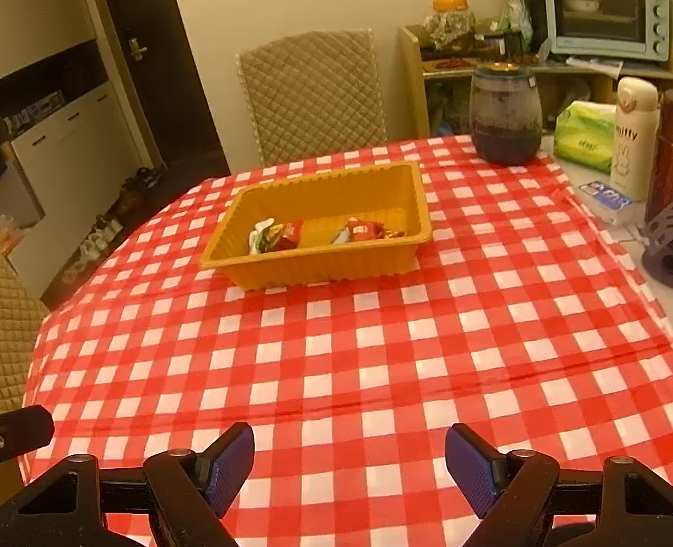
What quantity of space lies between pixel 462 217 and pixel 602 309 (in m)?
0.242

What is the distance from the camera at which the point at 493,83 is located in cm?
65.2

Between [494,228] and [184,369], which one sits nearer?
[184,369]

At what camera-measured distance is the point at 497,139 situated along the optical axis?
0.688 m

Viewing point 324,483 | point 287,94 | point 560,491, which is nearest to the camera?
point 560,491

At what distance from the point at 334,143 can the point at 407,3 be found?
22.58 inches

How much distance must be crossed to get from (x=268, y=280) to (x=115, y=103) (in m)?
3.095

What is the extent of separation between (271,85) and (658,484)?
1438 mm

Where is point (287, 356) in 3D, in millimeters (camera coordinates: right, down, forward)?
(-52, 86, 466)

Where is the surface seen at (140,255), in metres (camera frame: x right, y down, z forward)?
(-0.335, -0.036, 0.721)

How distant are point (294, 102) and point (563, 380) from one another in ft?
4.034

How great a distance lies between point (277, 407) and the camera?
16.25 inches

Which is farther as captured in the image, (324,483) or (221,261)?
(221,261)

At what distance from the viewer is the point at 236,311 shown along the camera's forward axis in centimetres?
54.4

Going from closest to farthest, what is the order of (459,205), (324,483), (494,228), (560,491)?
(560,491) < (324,483) < (494,228) < (459,205)

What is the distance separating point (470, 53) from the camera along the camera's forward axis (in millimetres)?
1249

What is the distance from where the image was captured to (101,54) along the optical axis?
2.724 meters

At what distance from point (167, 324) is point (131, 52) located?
3204 millimetres

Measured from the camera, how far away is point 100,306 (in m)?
0.618

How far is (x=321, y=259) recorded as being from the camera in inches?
20.25

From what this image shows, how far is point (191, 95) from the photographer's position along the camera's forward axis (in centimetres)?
308.1

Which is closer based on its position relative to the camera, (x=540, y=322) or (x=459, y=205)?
(x=540, y=322)

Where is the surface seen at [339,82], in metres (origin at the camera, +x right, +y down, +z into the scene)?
(0.007, -0.603, 1.329)
